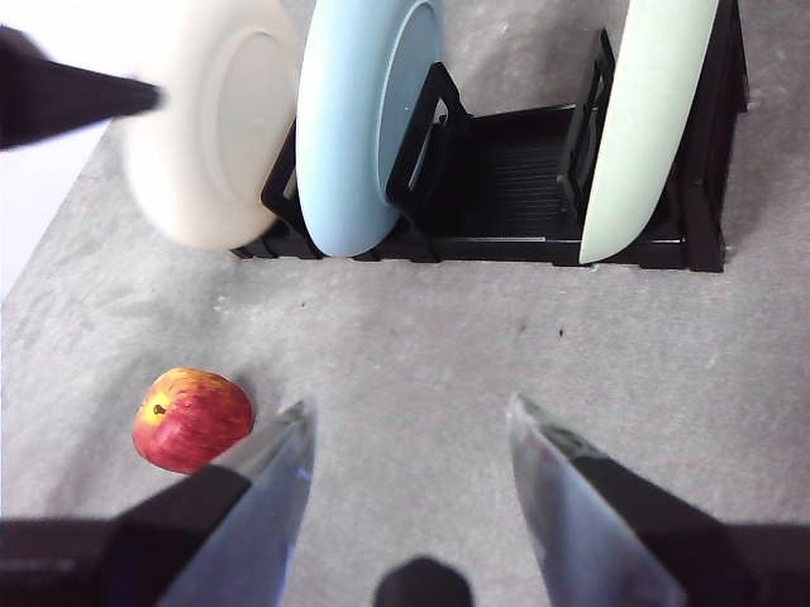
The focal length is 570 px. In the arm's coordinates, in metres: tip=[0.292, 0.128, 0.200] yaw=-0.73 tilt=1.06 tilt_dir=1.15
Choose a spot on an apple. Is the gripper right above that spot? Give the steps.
Apple: at (194, 419)
Going straight down, the gripper lands at: (600, 562)
Offset right in the image ~ -0.237 m
Offset up in the image ~ 0.099 m
Image right, in the arm's axes = (cos(yaw), sin(yaw)) = (cos(-0.73), sin(-0.73)) = (0.745, -0.667)
Image up, in the arm's axes = (-sin(yaw), cos(yaw)) = (0.667, 0.745)
Move = offset right * image right + offset up * image up = -0.237 * (0.745, -0.667) + 0.099 * (0.667, 0.745) = (-0.111, 0.232) m
Goal = tip + move = (0.292, 0.128) + (-0.111, 0.232) = (0.181, 0.360) m
Distance to move = sqrt((-0.111)**2 + 0.232**2) = 0.257 m
Lined up (within 0.02 m)? 0.257 >= 0.02, so no
